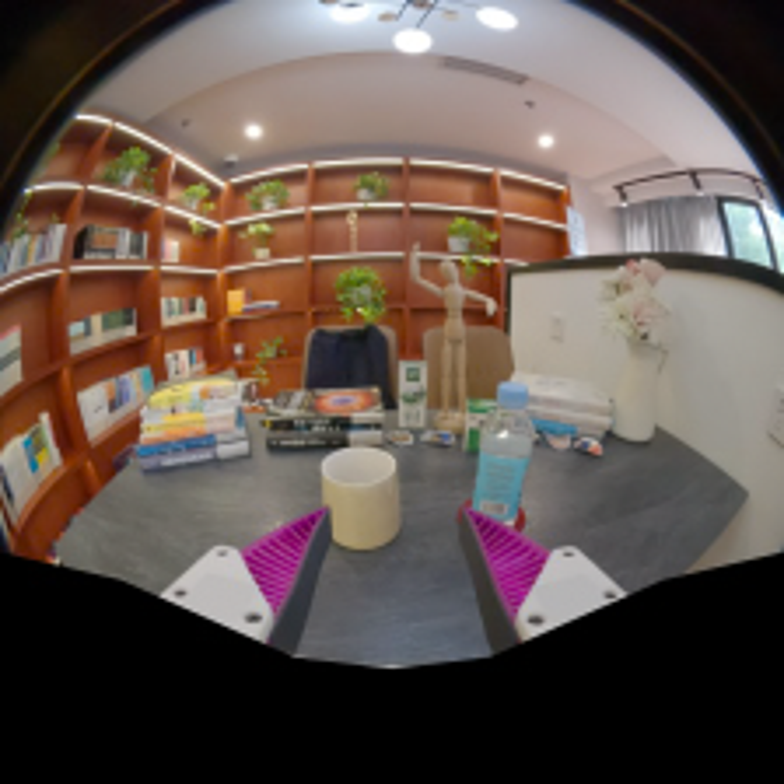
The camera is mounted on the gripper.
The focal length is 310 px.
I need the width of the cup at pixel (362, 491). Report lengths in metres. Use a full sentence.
In reality, the cup at pixel (362, 491) is 0.074 metres wide.
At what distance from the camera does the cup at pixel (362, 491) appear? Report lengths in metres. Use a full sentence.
Relative to the camera, the cup at pixel (362, 491) sits at a depth of 0.276 metres.
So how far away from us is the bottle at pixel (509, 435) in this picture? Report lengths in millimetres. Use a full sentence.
The bottle at pixel (509, 435) sits 274 millimetres from the camera.
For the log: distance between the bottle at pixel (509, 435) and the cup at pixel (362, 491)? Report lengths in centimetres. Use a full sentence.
A string stretched from the bottle at pixel (509, 435) to the cup at pixel (362, 491) would measure 14.9 centimetres.
